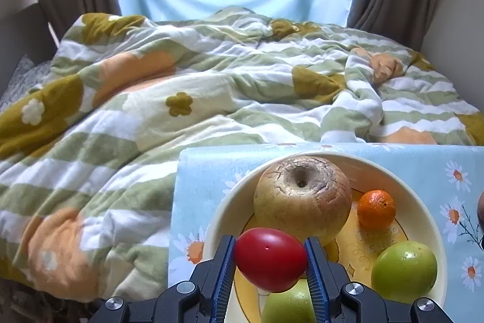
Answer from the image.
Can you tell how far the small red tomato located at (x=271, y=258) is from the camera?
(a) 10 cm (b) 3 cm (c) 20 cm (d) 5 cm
(a)
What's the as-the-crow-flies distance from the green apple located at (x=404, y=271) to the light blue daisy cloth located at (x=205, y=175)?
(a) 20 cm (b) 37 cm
(a)
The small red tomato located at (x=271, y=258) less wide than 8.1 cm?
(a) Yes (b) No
(a)
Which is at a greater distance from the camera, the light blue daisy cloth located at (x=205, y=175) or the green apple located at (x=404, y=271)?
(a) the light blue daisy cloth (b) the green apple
(a)
